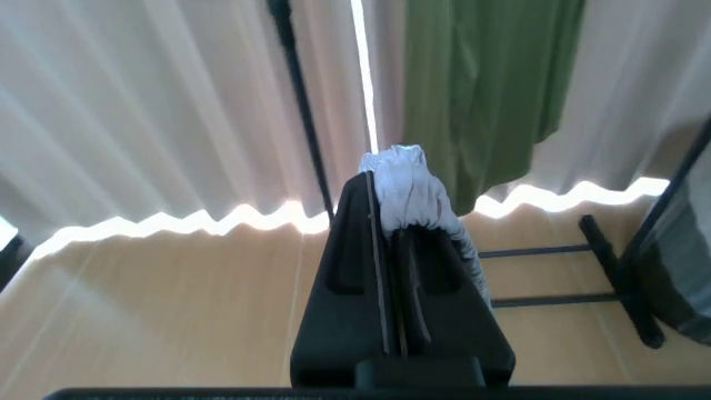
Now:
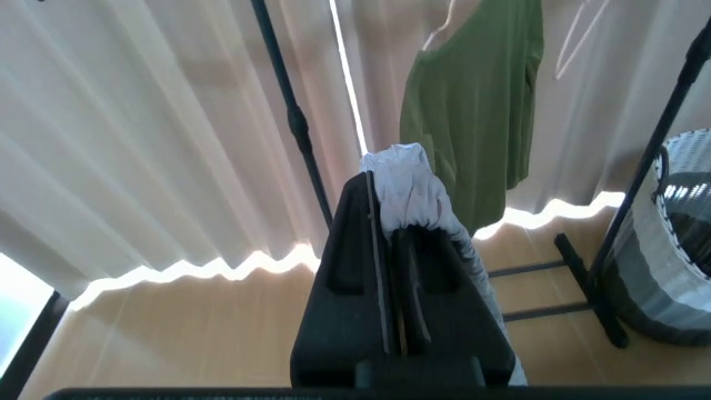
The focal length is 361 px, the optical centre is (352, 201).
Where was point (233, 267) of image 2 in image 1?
[217, 219]
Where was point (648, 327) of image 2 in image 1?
[692, 325]
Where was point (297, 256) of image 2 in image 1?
[286, 213]
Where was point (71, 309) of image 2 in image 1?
[35, 256]
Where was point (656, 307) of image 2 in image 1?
[707, 299]
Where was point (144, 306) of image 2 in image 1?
[115, 257]
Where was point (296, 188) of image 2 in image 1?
[286, 128]
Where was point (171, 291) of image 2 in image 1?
[145, 245]
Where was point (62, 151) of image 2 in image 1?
[20, 56]
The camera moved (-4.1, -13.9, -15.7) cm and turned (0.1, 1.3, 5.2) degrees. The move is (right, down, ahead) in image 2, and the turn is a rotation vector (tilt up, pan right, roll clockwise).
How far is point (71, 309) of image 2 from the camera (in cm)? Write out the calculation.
Match in image 1: (35, 256)
Lens distortion: small
With the camera's turn undone = (35, 256) rotated by (-0.1, -1.3, -5.2) degrees = (27, 287)
Parallax in x = 27 - 71 = -44 px
Pixels from centre = 27 - 352 = -325 px
Depth = (focal length * move right - pixels from centre * move ahead) / parallax = (361 * (-4.1) - (-325) * (-15.7)) / (-44) = (-1480.1 - 5102.5) / (-44) = -6582.6 / (-44) = 149.6 cm
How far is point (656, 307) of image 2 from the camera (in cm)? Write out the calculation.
Match in image 1: (707, 299)
Lens distortion: small
With the camera's turn undone = (707, 299) rotated by (-0.1, -1.3, -5.2) degrees = (699, 266)
Parallax in x = 699 - 656 = 43 px
Pixels from centre = 699 - 352 = 347 px
Depth = (focal length * move right - pixels from centre * move ahead) / parallax = (361 * (-4.1) - 347 * (-15.7)) / 43 = (-1480.1 - (-5447.9)) / 43 = 3967.8 / 43 = 92.3 cm
